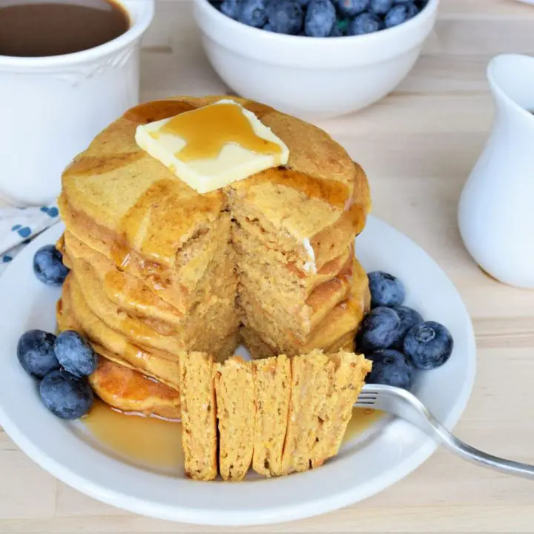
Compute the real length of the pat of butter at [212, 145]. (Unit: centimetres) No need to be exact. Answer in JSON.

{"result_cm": 5}

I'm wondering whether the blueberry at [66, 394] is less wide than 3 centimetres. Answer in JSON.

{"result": true}

